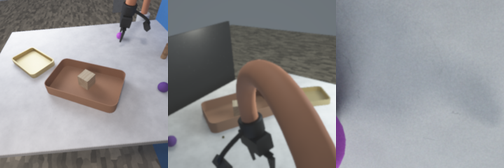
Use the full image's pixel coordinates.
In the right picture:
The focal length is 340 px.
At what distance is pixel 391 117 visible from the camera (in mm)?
157

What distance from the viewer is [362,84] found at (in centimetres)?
14.8

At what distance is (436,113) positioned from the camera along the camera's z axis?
0.496 ft

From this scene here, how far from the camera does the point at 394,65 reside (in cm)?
13.8

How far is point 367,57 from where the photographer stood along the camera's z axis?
138 millimetres

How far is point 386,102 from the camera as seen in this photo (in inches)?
5.97

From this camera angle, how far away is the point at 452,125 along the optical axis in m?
0.154
